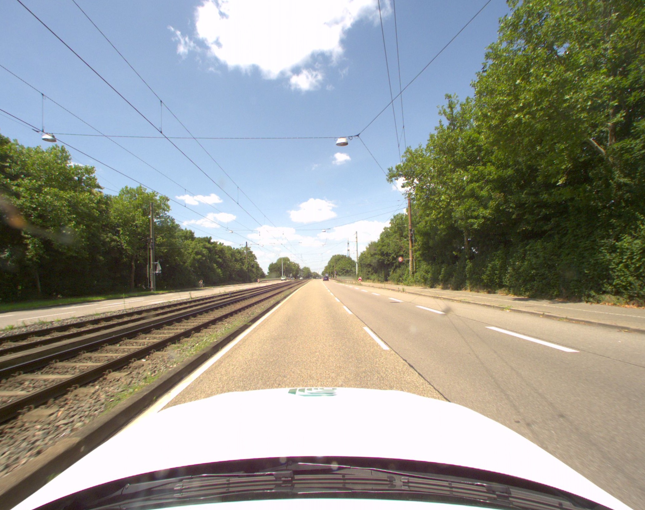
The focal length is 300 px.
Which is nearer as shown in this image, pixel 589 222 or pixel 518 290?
pixel 589 222

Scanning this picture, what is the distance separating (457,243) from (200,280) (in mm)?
47938

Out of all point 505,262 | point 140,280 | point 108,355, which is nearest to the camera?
point 108,355

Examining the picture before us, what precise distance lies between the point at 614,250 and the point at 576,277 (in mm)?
1809

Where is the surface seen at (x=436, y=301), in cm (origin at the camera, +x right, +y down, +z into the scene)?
(679, 276, 1812)

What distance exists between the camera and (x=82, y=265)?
3156 centimetres

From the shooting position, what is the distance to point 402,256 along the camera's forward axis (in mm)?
46662

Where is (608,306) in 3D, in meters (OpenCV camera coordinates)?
(10.97, 2.01, 11.96)

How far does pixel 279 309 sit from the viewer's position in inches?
551

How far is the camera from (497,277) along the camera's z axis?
799 inches

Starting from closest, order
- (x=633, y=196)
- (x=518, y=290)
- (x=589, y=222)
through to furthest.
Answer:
1. (x=633, y=196)
2. (x=589, y=222)
3. (x=518, y=290)

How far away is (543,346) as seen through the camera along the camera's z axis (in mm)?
6453

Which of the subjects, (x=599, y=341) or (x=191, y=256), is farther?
(x=191, y=256)

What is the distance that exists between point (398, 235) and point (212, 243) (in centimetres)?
4488

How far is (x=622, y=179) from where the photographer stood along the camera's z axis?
41.3ft

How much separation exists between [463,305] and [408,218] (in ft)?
84.6

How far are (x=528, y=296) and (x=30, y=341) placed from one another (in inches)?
850

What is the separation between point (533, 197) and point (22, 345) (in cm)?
2136

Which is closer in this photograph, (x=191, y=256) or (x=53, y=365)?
(x=53, y=365)

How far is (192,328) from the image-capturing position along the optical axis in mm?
9035

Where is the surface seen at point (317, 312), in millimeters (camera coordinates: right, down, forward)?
(-216, 2405, 12449)

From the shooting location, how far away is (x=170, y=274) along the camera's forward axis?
4923 cm

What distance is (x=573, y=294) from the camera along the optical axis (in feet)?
47.7
